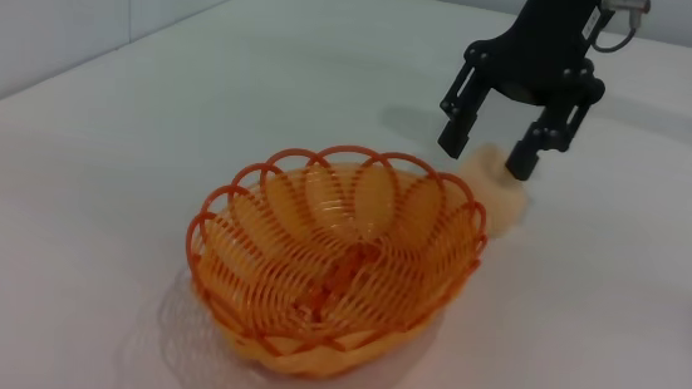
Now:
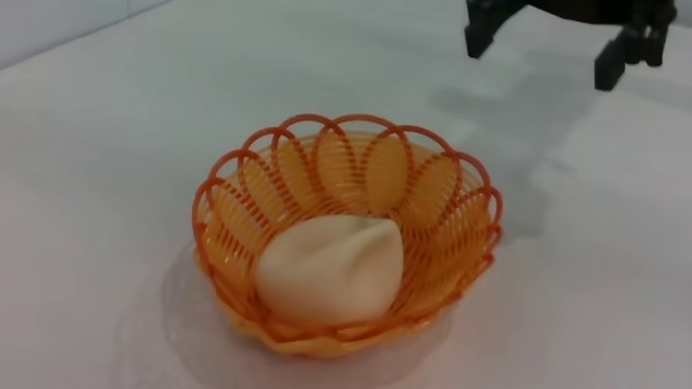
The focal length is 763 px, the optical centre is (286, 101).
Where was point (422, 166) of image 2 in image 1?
[408, 190]
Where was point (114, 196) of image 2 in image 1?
[113, 222]
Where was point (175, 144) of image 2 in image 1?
[172, 170]
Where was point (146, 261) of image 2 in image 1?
[145, 287]
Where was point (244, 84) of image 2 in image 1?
[239, 109]
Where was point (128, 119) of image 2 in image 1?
[126, 146]
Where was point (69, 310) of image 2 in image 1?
[70, 336]
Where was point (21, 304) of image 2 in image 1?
[24, 330]
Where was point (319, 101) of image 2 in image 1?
[313, 124]
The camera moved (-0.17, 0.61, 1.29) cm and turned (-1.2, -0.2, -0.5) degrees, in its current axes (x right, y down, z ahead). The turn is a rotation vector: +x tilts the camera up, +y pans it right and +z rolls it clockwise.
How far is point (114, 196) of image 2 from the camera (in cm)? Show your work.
Match in image 1: (113, 222)
Lens distortion: small
Corrected for the turn = (113, 222) rotated by (1.2, 0.2, 0.5) degrees = (115, 204)
Shift in y = 204 - 196 = 8 px, too small to triangulate
Estimated depth ~ 45.0 cm
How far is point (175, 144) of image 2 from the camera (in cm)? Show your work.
Match in image 1: (172, 170)
Lens distortion: small
Corrected for the turn = (172, 170) rotated by (1.2, 0.2, 0.5) degrees = (174, 153)
Shift in y = 153 - 144 = 9 px, too small to triangulate
Estimated depth ~ 50.9 cm
